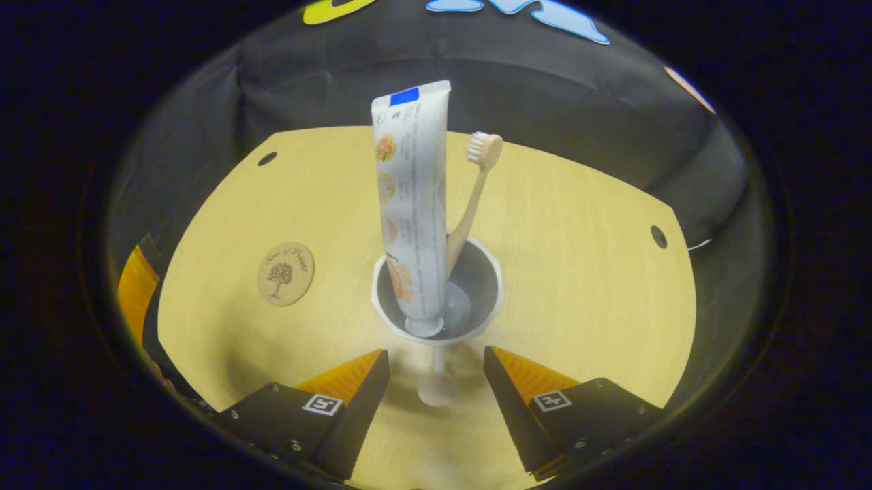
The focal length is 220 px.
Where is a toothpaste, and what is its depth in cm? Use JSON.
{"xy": [410, 111], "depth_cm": 8.4}
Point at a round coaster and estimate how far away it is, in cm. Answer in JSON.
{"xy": [286, 273], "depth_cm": 22.4}
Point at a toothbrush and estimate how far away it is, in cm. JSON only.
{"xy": [486, 143], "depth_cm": 10.0}
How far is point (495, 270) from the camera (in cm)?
13.1
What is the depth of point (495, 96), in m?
0.315
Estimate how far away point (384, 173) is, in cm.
9.8
